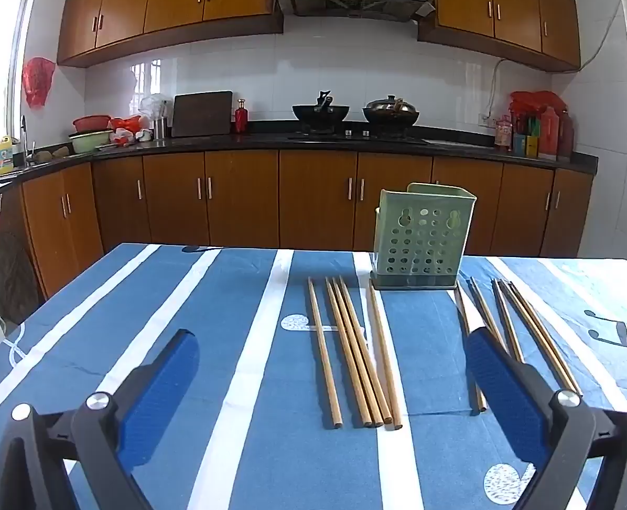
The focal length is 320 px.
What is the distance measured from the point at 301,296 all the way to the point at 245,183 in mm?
1236

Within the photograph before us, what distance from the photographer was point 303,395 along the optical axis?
0.896ft

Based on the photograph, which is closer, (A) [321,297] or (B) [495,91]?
(A) [321,297]

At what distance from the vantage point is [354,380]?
285 mm

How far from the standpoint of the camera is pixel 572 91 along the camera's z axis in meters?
1.483

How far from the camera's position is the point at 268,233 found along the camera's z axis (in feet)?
5.448

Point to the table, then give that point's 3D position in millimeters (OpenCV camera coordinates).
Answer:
(209, 477), at (-79, 163, 187)

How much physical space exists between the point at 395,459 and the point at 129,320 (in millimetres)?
341

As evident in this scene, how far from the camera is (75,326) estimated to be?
1.078ft

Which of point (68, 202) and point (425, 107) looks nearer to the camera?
point (68, 202)

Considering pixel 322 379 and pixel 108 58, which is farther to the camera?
pixel 108 58

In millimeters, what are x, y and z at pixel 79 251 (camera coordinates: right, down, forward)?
(-1343, -5, 1491)

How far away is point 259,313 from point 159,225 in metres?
1.515

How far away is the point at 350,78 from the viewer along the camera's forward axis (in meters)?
1.842

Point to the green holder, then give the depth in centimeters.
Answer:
(418, 236), 42.1 centimeters

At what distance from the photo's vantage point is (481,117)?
1876 mm

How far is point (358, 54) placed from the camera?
177.4cm

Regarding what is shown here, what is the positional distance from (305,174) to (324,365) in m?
1.324

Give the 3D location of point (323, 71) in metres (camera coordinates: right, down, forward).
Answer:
(0.051, -1.175, 1.832)
